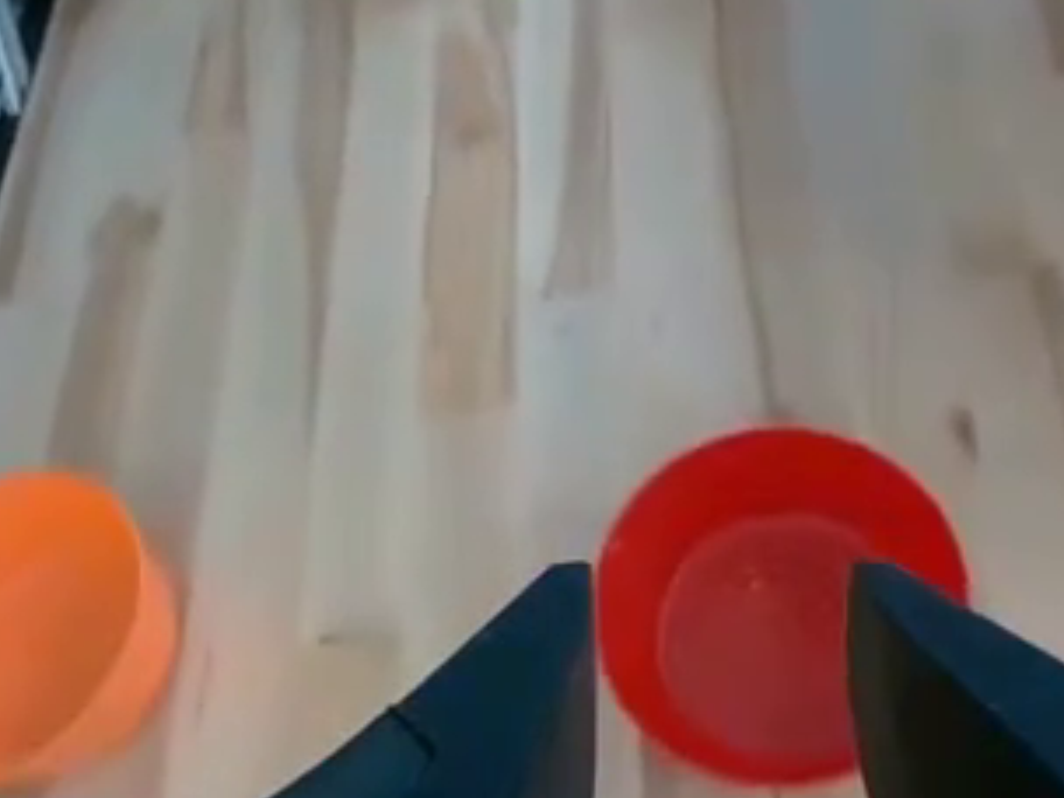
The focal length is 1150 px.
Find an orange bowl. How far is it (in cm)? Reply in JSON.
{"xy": [8, 635], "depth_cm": 44.9}
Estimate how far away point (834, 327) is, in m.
0.454
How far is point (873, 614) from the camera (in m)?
0.098
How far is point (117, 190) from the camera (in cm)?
56.4
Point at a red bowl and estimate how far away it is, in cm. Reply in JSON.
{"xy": [778, 505], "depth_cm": 40.6}
